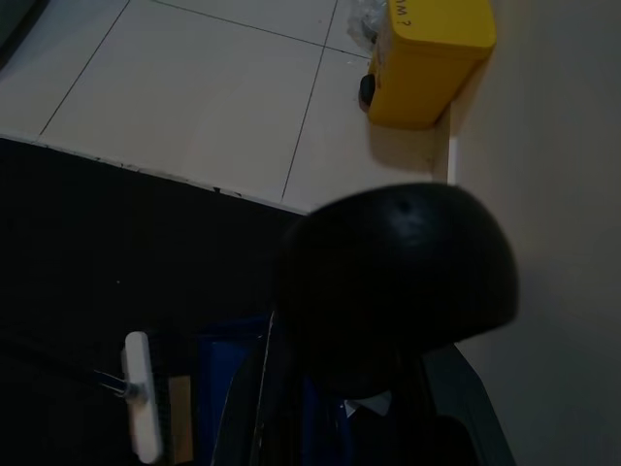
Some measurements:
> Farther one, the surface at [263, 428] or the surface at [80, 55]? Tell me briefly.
Looks like the surface at [80, 55].
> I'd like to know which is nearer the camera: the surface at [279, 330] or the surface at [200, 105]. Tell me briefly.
the surface at [279, 330]
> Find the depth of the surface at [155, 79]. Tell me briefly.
Maybe 36.5 in.
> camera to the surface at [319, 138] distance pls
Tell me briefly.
Maybe 36.5 in.
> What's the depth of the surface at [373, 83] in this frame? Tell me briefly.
Approximately 37.6 in.
